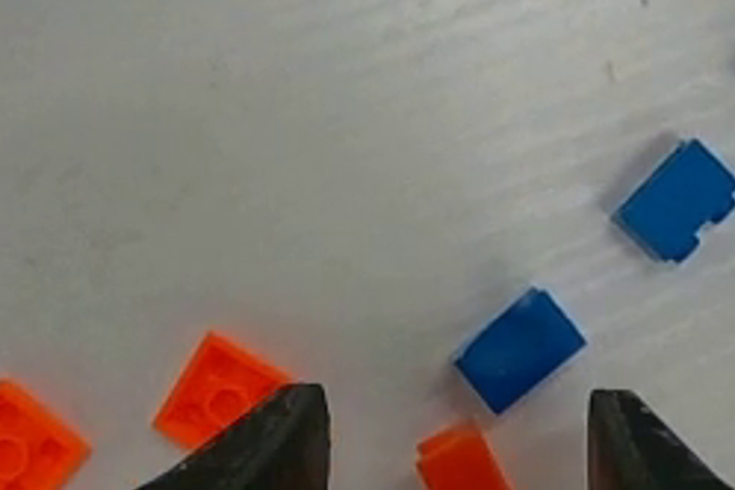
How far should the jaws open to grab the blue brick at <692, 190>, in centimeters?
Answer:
~1.0 centimeters
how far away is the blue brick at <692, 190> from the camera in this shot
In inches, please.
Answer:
~6.5 inches
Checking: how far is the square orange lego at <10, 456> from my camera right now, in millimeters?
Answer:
~164 millimeters
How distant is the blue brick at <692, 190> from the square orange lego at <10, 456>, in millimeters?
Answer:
~104 millimeters
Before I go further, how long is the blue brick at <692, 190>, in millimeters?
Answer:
~16 millimeters
